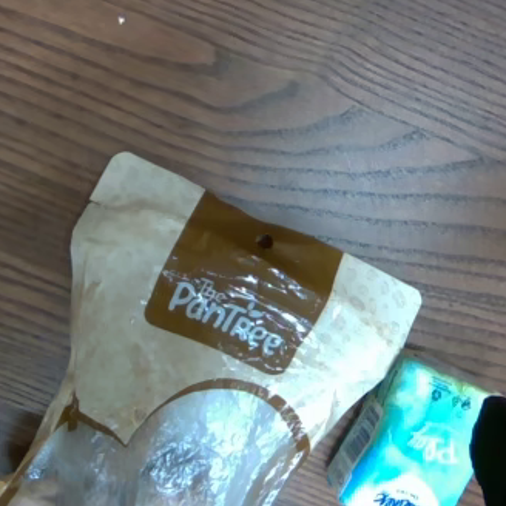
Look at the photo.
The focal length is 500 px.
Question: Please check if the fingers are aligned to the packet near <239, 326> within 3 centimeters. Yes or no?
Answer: no

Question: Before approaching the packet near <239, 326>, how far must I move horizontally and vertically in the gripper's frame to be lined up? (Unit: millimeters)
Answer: 5 millimeters right, 56 millimeters down

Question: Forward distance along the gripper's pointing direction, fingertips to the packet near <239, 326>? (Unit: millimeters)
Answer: approximately 109 millimeters

